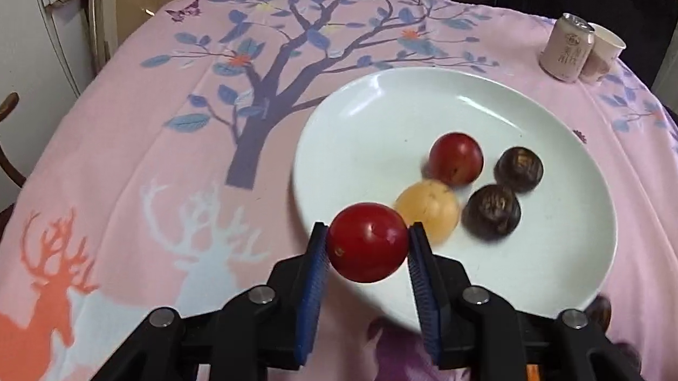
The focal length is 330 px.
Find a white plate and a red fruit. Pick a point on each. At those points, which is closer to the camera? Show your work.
White plate: at (372, 121), depth ~ 28.5 cm
Red fruit: at (456, 158), depth ~ 23.1 cm
Depths: 23.1 < 28.5
Closer: red fruit
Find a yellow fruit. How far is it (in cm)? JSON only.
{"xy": [426, 208], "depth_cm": 20.1}
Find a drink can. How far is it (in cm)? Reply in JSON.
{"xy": [566, 54], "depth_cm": 39.1}
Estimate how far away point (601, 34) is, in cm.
40.4
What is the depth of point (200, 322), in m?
0.071
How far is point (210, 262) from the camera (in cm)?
19.1
